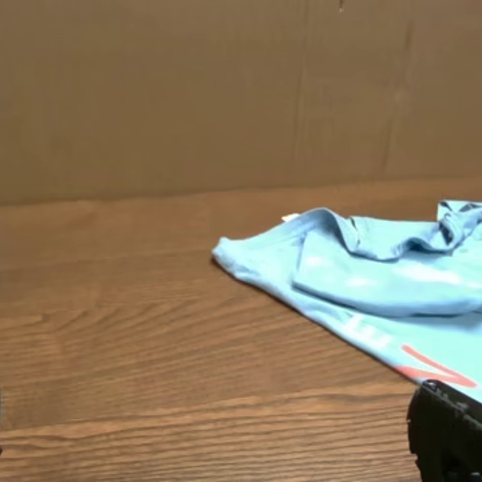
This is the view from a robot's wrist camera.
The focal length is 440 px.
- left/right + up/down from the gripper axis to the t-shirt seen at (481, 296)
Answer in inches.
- Right by 9.7 inches / down by 5.6 inches.
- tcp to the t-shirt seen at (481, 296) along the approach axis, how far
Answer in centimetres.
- About 25.8 centimetres.
